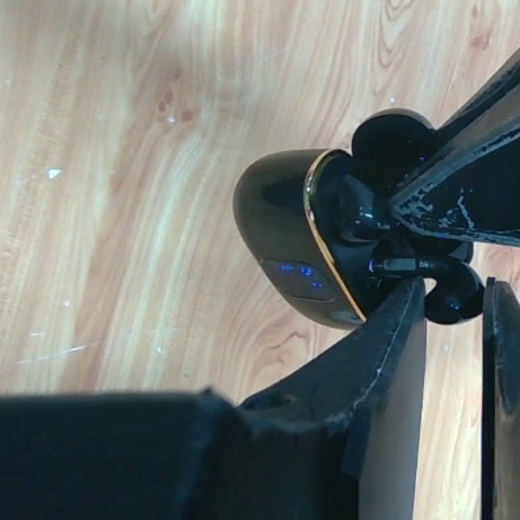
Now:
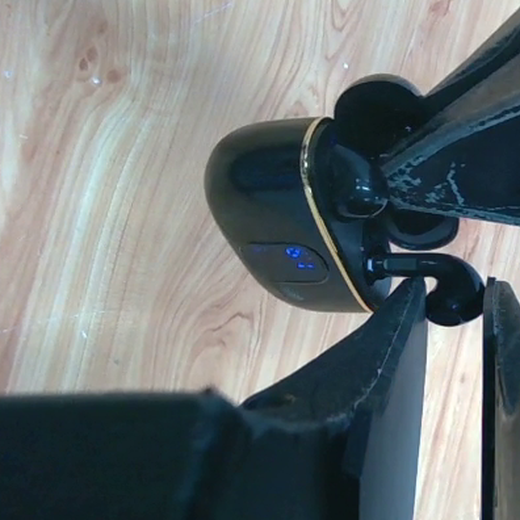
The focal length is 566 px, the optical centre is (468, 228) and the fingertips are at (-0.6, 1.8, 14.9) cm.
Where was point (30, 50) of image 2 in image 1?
[119, 95]
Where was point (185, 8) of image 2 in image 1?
[248, 53]
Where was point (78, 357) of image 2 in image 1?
[153, 370]
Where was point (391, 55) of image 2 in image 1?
[435, 89]
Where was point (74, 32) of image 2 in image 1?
[155, 78]
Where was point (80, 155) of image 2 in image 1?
[158, 186]
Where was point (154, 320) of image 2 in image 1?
[220, 338]
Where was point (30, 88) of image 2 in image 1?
[118, 128]
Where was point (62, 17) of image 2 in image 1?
[145, 66]
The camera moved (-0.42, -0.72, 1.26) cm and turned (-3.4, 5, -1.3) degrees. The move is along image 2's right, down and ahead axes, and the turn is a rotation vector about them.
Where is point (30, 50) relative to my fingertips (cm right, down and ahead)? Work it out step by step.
Match in image 1: (119, 95)
Lens distortion: small
Without the rotation = (119, 95) rotated by (3.4, -5, 1.3) degrees = (44, 40)
Parallax in x = 44 - 30 = 14 px
Pixels from centre = 44 - 468 = -424 px
Depth = (focal length × move right - pixels from centre × move ahead) / parallax = (566 × (-0.42) - (-424) × 1.26) / 14 = (-237.72 - (-534.24)) / 14 = 296.52 / 14 = 21.2 cm
Right of the camera ≈ -16.7 cm
Down from the camera ≈ -6.7 cm
Offset = (right, down, depth) - fingertips = (-16.7, -6.7, 21.2) - (-0.6, 1.8, 14.9) = (-16.1, -8.5, 6.3) cm
If I closed now, would that point be between the fingertips? no
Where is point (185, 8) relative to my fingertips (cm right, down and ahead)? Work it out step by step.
Match in image 1: (248, 53)
Lens distortion: small
Without the rotation = (248, 53) rotated by (3.4, -5, 1.3) degrees = (188, 2)
Parallax in y = 2 - 8 = -6 px, too small to triangulate
Estimated depth ≈ 24.7 cm
Right of the camera ≈ -12.5 cm
Down from the camera ≈ -9.7 cm
Offset = (right, down, depth) - fingertips = (-12.5, -9.7, 24.7) - (-0.6, 1.8, 14.9) = (-11.9, -11.5, 9.8) cm
If I closed now, would that point be between the fingertips? no
